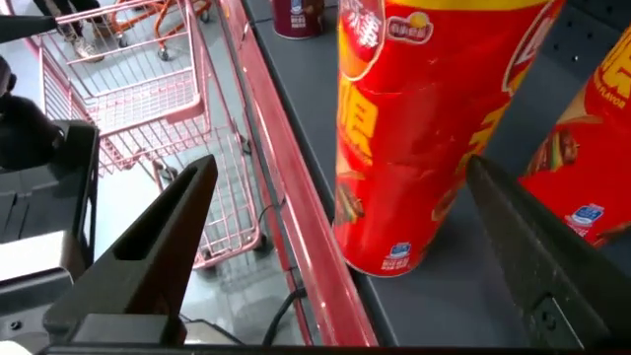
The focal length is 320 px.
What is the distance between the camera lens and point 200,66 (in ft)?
2.682

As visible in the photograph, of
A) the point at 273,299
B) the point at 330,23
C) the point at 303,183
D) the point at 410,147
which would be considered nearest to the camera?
the point at 410,147

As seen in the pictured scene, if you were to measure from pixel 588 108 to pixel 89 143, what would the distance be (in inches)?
23.09

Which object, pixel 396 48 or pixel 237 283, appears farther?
pixel 237 283

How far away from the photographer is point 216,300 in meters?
1.126

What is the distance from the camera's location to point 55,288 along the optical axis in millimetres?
366

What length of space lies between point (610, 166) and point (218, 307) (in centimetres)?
115.6

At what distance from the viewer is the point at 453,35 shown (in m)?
0.088

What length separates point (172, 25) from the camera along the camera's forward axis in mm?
2137

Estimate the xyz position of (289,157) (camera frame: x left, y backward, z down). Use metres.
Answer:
(0.021, -0.286, -0.017)

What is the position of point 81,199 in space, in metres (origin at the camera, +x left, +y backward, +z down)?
(0.313, -0.435, 0.031)

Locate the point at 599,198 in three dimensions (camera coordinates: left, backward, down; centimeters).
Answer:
(-15.8, -17.6, 1.2)

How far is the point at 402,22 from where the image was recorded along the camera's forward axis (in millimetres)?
90

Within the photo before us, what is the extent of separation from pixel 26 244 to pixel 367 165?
439 millimetres

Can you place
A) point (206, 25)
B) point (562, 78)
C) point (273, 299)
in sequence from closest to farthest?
point (562, 78) < point (273, 299) < point (206, 25)

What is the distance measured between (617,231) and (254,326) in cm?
104.4

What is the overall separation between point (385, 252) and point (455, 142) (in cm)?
8.5

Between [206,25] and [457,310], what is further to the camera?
[206,25]

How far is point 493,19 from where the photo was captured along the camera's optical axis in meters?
0.084

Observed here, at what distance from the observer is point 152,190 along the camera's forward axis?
1400mm

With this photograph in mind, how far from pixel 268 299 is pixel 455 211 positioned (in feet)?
3.187

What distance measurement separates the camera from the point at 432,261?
0.723 feet

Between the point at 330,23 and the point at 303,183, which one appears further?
the point at 330,23
